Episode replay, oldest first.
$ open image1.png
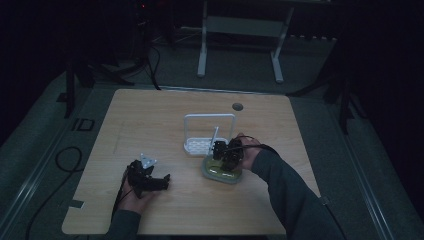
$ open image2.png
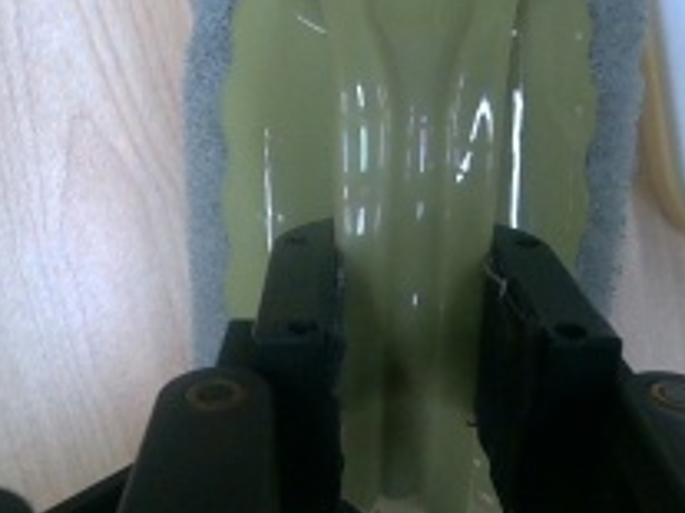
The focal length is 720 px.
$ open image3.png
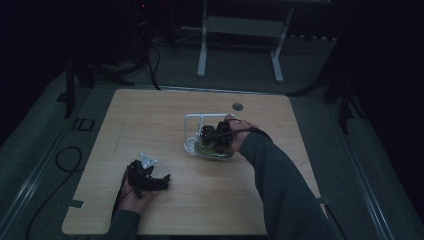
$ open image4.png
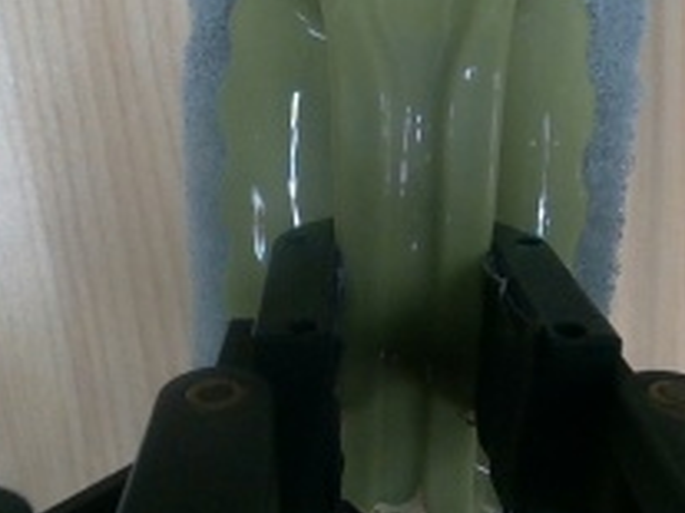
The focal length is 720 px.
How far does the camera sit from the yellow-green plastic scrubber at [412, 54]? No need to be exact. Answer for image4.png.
83 millimetres
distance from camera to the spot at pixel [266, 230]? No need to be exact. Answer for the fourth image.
100 millimetres
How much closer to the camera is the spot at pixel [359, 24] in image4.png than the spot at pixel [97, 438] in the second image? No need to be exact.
100 millimetres
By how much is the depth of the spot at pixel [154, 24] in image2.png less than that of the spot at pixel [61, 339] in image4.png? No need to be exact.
35 millimetres
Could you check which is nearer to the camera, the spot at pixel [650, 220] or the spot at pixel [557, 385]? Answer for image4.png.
The spot at pixel [557, 385]
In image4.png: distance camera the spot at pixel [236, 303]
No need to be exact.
112 millimetres
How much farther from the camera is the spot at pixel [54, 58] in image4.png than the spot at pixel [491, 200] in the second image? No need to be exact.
94 millimetres
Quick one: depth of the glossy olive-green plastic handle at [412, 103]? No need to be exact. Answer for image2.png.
84 millimetres
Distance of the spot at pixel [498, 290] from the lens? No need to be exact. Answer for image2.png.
87 millimetres
